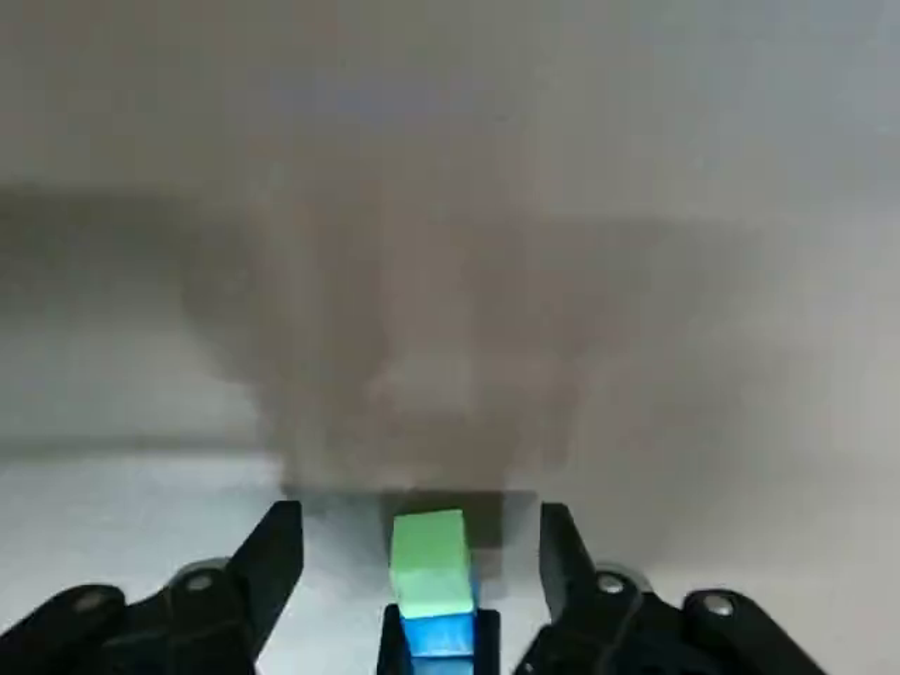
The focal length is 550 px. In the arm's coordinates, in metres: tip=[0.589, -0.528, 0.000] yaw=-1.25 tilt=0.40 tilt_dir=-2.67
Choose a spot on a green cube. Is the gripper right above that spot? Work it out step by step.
Green cube: pixel (429, 553)
Going straight down, the gripper lands at: (423, 522)
Error right in the picture ≈ 0.003 m
Error up in the picture ≈ 0.014 m (as if seen from straight overhead; perspective puts the point's pixel below the landing spot)
Picture right, in the arm's axes = (cos(yaw), sin(yaw)) = (cos(-1.25), sin(-1.25)) = (0.315, -0.949)
Picture up, in the arm's axes = (-sin(yaw), cos(yaw)) = (0.949, 0.315)
Move = error right × picture right + error up × picture up = 0.003 × (0.315, -0.949) + 0.014 × (0.949, 0.315) = (0.014, 0.002) m
Target = tip + move = (0.589, -0.528) + (0.014, 0.002) = (0.603, -0.526) m
Distance to move = √(0.014² + 0.002²) = 0.014 m
Lined up (within 0.02 m)? 0.014 < 0.02, so yes
